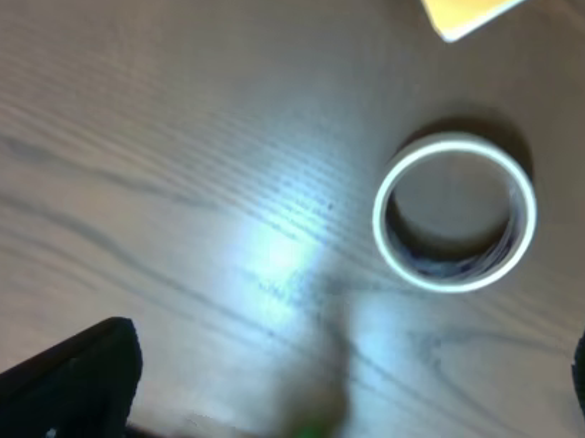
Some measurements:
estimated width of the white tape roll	89mm
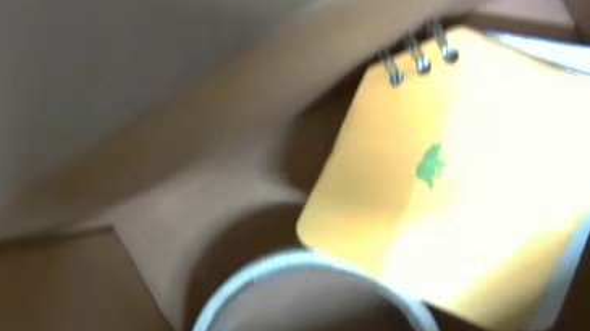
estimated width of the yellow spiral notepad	75mm
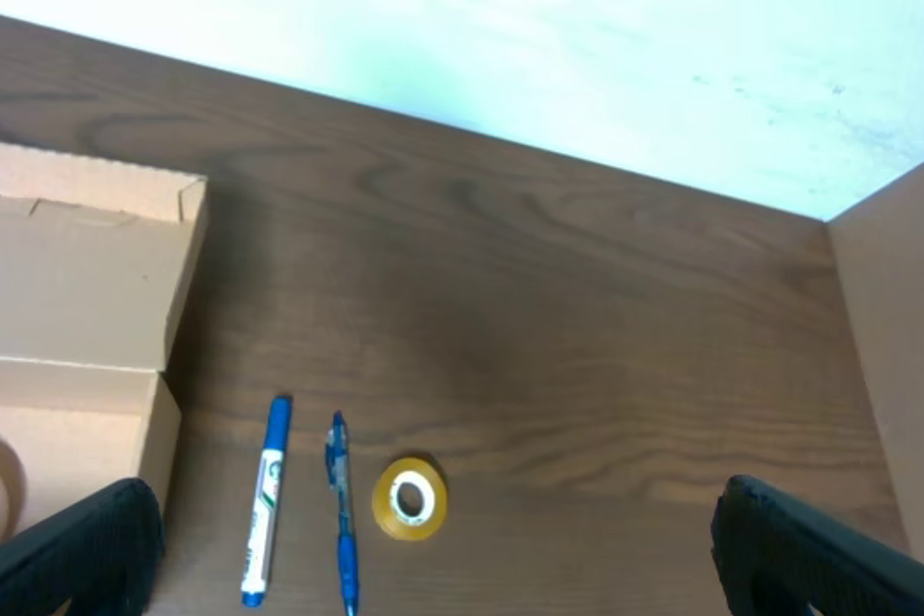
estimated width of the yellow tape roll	55mm
